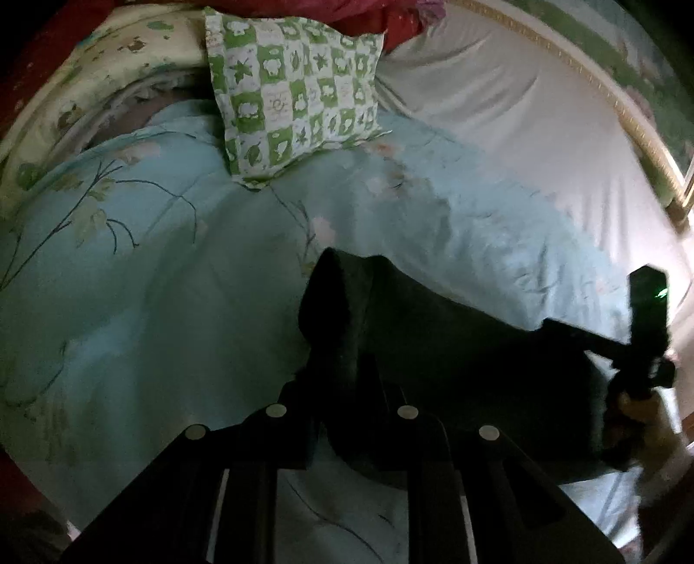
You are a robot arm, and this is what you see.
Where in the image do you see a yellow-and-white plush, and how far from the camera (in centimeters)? There isn't a yellow-and-white plush in this view.
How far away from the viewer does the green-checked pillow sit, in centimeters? ~23.6 cm
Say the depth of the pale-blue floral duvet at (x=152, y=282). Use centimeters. ~15.1 cm
